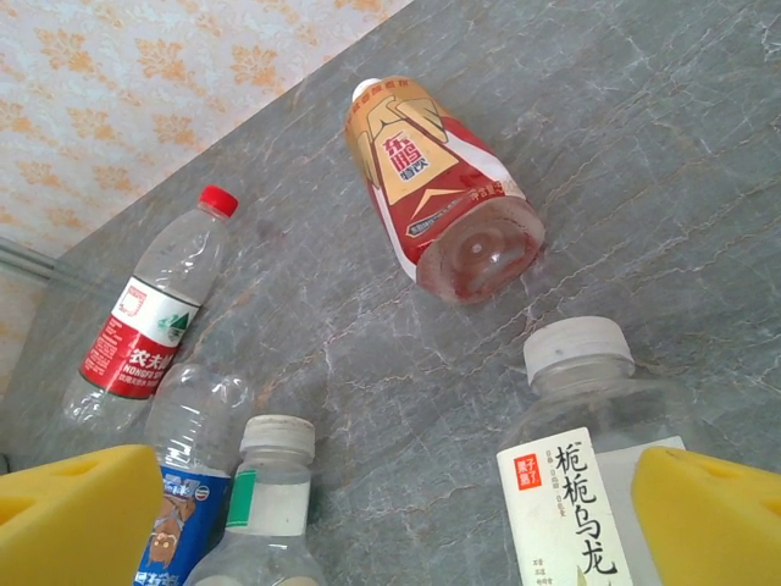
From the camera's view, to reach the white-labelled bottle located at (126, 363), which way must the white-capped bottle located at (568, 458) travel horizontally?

left

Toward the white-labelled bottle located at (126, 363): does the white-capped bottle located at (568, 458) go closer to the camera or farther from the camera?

farther

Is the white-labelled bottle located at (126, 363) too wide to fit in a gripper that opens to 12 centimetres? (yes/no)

no

